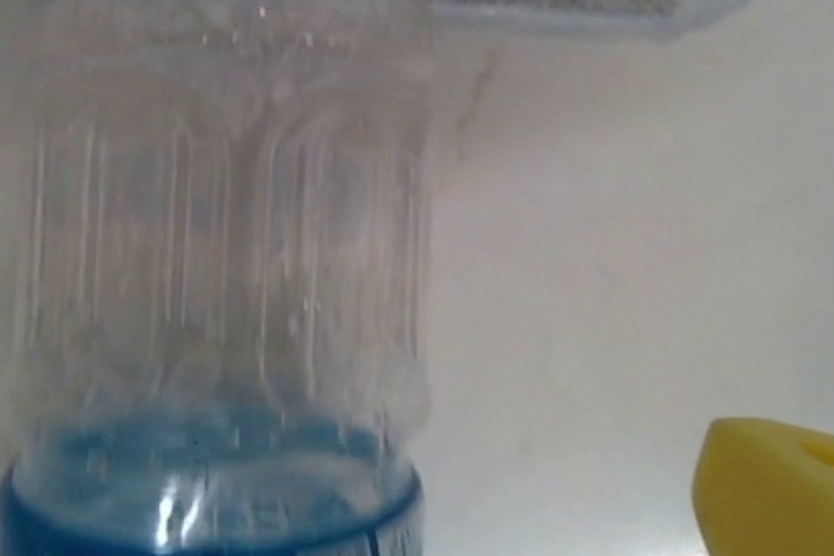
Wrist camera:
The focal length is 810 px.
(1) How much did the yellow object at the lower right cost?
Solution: Can't tell from the photo
(2) The blue-label bottle at x=213, y=289 left of the gripper? Answer yes or no.
Solution: yes
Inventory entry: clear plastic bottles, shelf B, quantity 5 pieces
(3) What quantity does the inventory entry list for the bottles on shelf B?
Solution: 5 pieces
(4) Given the gripper's current pointing direction, how far ahead of the fingertips is the blue-label bottle at x=213, y=289 in centimeters? Tell me briefly.
Solution: 6.2 centimetres ahead.
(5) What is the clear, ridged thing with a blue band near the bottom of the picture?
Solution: It is a transparent plastic bottle with a blue label.
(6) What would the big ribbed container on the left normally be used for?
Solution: Holding drinks
